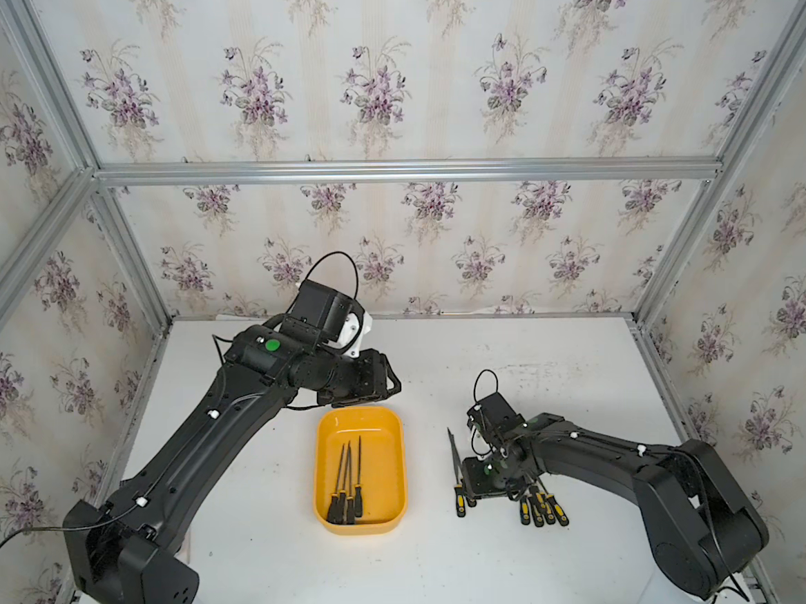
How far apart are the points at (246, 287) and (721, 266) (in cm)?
102.3
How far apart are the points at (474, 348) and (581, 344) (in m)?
0.26
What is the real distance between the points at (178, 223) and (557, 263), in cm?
84.8
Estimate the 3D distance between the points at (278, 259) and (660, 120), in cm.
80.7
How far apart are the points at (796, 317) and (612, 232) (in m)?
0.39
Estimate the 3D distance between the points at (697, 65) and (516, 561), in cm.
89.4
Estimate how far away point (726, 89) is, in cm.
88.3
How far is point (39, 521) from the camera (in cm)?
83.7
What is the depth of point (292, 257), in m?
1.14
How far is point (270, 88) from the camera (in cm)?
87.6
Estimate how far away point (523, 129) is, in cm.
93.7
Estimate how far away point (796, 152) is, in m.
0.81
